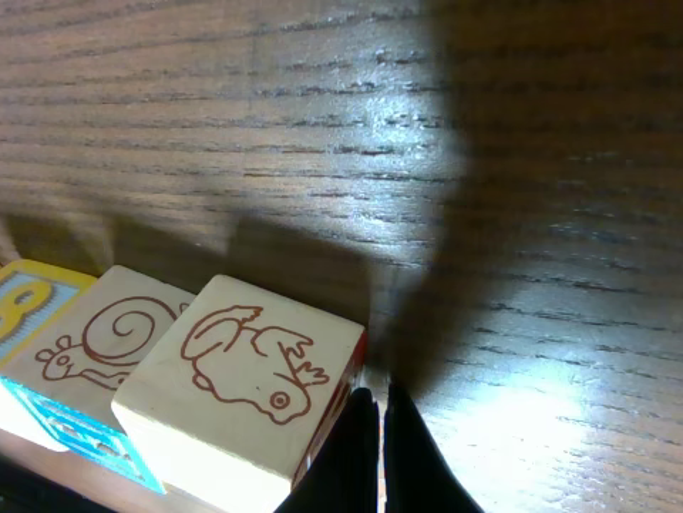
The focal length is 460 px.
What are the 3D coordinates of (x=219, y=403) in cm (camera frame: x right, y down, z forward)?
(-1.9, 2.3, 7.4)

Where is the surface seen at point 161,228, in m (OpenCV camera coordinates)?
(-0.034, -0.005, 0.089)

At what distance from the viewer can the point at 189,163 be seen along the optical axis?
0.244 feet

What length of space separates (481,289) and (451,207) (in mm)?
15

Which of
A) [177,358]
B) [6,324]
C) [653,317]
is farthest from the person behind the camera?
[6,324]

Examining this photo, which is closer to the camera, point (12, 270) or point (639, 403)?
point (639, 403)

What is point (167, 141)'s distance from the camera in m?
0.073

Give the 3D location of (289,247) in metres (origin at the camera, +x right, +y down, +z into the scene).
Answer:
(-0.009, -0.002, 0.078)

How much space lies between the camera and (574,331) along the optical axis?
0.212 ft

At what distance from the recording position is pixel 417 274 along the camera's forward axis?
7.0cm

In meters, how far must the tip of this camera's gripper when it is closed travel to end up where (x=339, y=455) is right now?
0.030

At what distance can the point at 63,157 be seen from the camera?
8.7cm

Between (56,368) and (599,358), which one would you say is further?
(56,368)

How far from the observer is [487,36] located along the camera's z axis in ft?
0.147

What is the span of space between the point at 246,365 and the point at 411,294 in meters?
0.030

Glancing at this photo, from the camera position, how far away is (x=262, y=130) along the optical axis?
6.4 cm

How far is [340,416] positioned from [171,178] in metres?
0.049

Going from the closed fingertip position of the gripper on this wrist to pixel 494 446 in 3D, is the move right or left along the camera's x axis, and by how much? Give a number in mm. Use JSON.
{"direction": "right", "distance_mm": 25}

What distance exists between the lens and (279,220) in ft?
0.245

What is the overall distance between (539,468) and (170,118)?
0.094 m

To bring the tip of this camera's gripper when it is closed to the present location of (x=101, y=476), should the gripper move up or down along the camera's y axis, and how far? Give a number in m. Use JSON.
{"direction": "down", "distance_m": 0.101}

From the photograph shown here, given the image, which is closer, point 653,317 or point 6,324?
point 653,317

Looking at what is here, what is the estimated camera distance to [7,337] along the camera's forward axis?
4.02 inches

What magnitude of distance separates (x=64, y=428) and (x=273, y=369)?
0.052 metres

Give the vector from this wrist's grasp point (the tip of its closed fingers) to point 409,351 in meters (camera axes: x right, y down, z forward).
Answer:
(0.006, -0.017, -0.011)

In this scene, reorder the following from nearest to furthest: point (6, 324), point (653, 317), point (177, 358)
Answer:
point (653, 317) → point (177, 358) → point (6, 324)

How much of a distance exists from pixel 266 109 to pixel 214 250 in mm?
34
